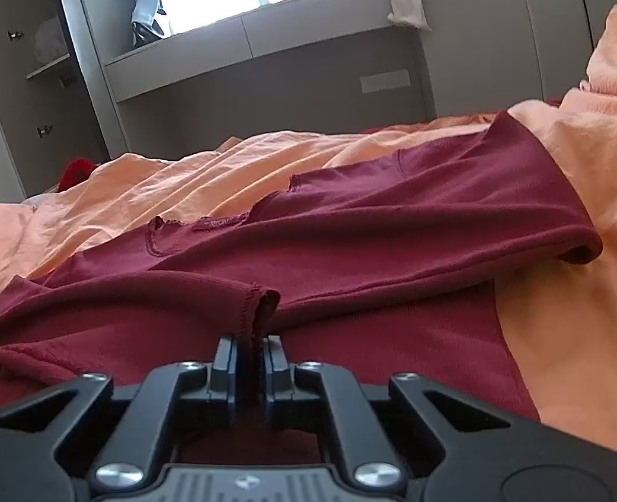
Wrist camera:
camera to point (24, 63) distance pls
~1.88 metres

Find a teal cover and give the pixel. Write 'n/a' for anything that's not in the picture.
n/a

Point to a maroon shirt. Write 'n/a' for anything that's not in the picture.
(392, 216)

